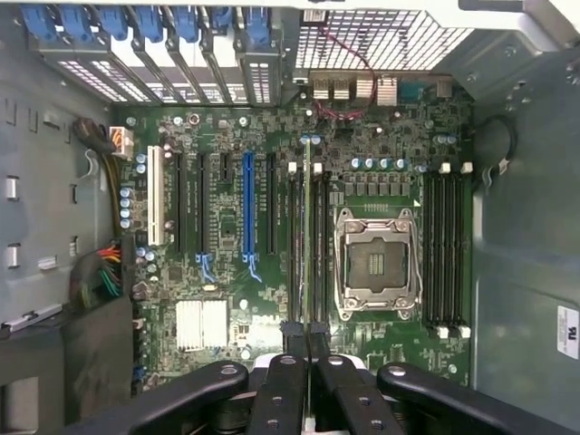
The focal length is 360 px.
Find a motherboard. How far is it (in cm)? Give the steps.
Pixel: (268, 217)
Edge pixels: (136, 241), (469, 236)
Size in the image = sqrt((469 - 136)^2 + (241 - 236)^2) = 333 px
Actual size ≈ 30.7 cm
Depth = focal length * actual size / size in the image = 360 * 30.7 / 333 = 33.2 cm
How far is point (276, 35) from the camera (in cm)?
21.5
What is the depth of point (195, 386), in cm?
9.1
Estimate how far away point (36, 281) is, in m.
0.221
